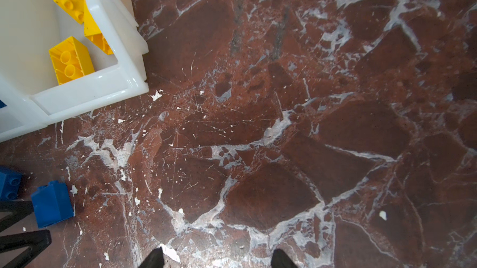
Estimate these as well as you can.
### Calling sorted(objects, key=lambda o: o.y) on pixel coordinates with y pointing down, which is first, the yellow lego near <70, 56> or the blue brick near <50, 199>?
The yellow lego.

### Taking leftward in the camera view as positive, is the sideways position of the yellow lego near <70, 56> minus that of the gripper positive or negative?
Positive.

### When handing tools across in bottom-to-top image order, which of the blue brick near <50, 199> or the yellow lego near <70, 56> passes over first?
The blue brick.

